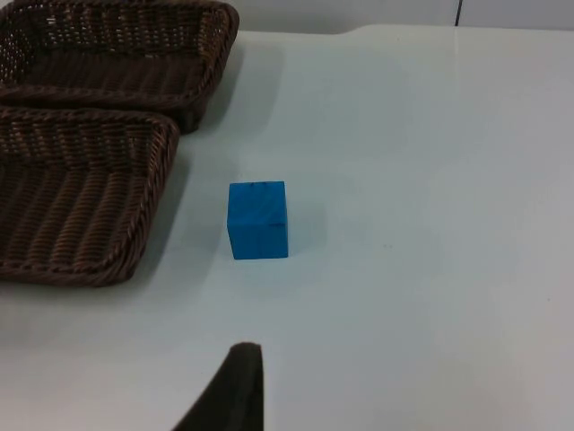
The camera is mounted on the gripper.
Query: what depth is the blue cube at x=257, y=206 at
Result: 0.461 m
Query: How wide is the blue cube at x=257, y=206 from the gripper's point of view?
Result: 0.049 m
